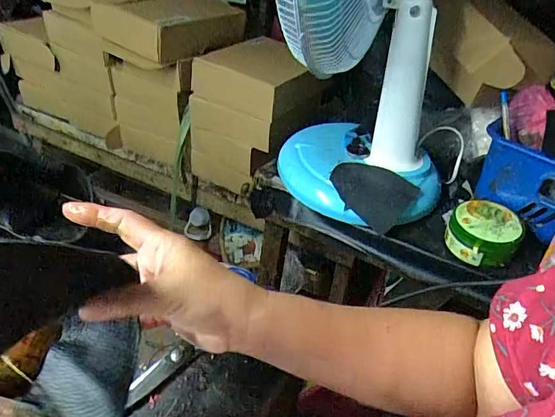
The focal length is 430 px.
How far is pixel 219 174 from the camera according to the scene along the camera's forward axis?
40.61 inches

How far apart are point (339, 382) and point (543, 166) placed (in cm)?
46.2

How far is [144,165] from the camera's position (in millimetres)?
1213

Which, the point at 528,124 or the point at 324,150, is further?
the point at 324,150

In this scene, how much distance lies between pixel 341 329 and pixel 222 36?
0.998 metres

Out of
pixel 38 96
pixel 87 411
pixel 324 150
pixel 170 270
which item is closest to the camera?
pixel 87 411

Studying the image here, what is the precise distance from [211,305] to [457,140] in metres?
0.692

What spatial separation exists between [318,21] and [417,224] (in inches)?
14.36

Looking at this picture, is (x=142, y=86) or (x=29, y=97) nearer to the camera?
(x=142, y=86)

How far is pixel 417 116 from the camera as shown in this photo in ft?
2.417

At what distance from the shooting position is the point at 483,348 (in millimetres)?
327

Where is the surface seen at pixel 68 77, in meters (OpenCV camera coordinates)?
(-0.559, -0.350, 1.165)

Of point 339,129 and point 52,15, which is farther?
point 52,15

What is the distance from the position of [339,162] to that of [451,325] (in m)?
0.436

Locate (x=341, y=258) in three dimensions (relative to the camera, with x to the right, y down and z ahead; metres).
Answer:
(0.150, 0.115, 0.982)

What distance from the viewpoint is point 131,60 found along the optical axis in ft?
3.236

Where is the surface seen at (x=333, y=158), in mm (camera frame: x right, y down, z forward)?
(99, -89, 747)

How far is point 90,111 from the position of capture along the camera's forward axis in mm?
1181

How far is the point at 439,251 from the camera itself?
655 mm

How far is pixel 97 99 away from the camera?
112.0cm

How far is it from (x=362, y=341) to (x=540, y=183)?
0.450 m

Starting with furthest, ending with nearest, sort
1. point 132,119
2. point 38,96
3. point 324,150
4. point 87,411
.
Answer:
point 38,96, point 132,119, point 324,150, point 87,411

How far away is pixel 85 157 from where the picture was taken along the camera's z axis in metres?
1.335
